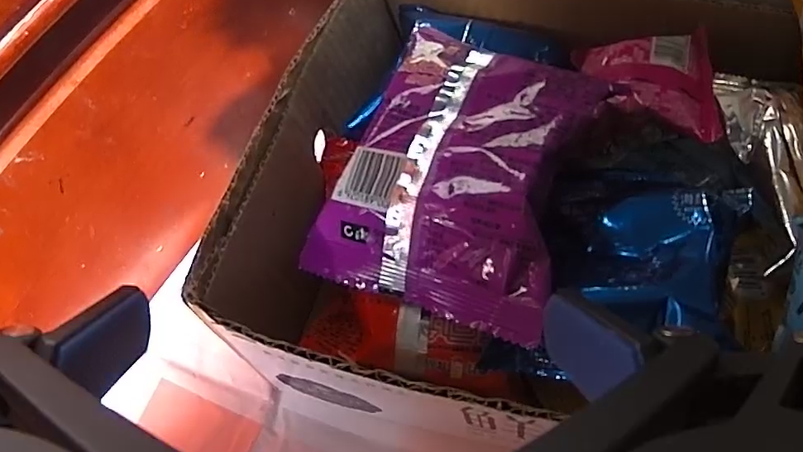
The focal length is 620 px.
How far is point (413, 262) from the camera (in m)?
0.204
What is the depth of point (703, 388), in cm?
7.7
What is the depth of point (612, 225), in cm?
19.6
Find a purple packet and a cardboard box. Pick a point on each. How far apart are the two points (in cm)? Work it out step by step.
Purple packet: at (427, 217), depth ≈ 19.9 cm
Cardboard box: at (243, 280), depth ≈ 21.2 cm
Gap in the image plane ≈ 6.7 cm
Depth gap = 21.2 − 19.9 = 1.3 cm
Distance = √(gap in the image plane² + depth gap²) = √(6.7² + 1.3²) = 6.8 cm
